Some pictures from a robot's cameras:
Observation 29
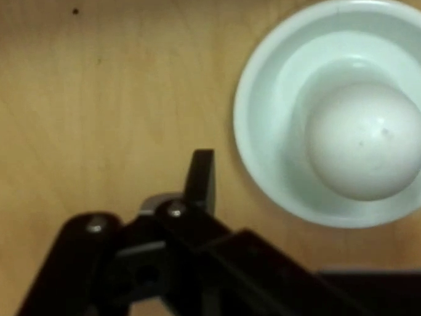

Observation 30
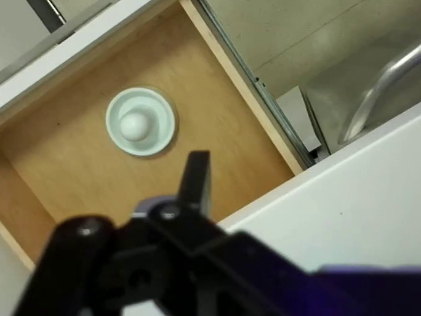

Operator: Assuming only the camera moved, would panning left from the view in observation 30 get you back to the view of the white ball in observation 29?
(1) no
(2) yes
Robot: 2
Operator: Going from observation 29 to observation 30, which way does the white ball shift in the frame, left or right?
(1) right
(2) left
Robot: 2
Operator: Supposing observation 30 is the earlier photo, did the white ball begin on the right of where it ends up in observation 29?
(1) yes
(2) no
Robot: 2
